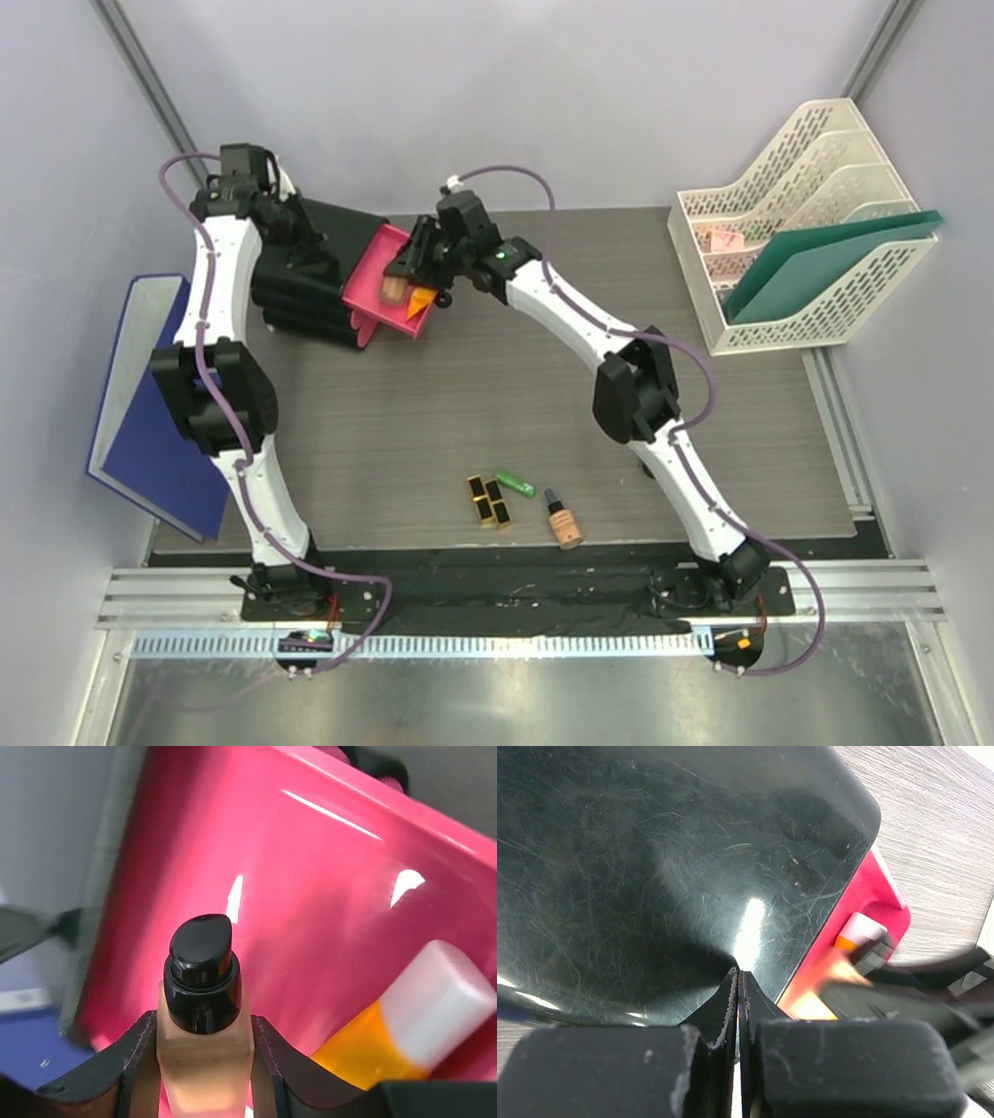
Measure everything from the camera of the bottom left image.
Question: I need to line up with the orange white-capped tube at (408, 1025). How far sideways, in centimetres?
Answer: Roughly 6.3 cm to the right for the orange white-capped tube at (408, 1025).

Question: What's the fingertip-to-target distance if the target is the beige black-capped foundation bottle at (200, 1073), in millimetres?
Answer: About 25 mm from the beige black-capped foundation bottle at (200, 1073).

